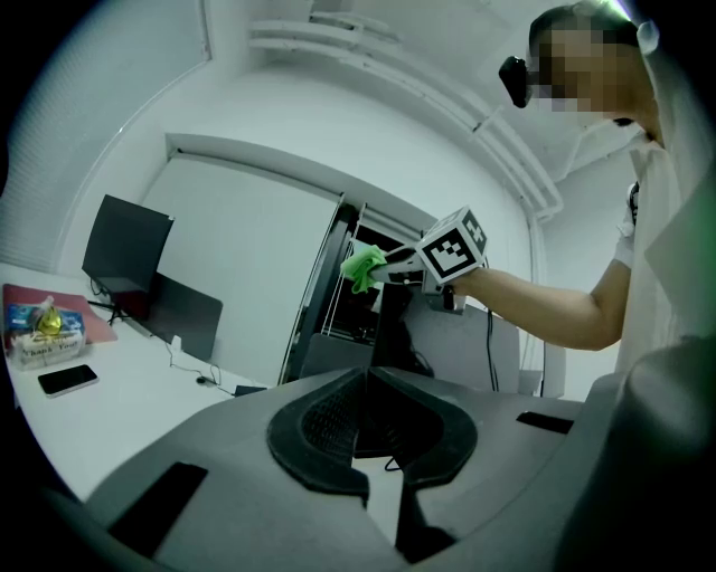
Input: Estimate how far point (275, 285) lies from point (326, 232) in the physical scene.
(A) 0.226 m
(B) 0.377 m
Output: B
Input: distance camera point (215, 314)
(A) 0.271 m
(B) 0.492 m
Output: B
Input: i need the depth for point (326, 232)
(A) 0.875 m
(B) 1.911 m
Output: A
